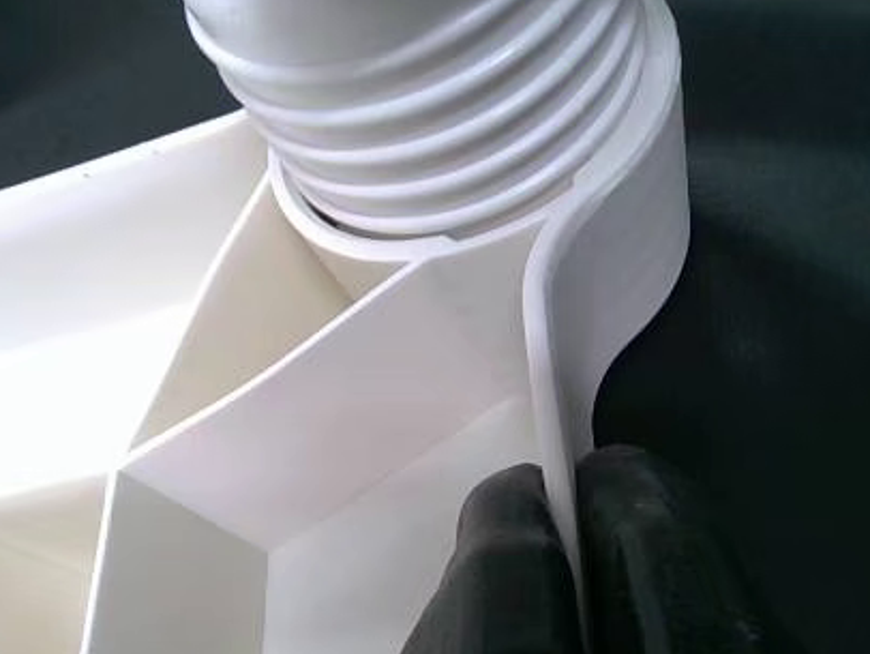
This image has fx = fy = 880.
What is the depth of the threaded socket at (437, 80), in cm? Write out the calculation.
Actual span ≈ 4.7 cm
Endpoints: (223, 80), (637, 80)
Apparent span = 637 - 223 = 414 px
Distance = focal length × actual span / apparent span = 880 × 4.7 / 414 = 10.0 cm
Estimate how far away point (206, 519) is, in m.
0.143
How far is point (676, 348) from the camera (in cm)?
13.7
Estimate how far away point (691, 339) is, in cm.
13.6
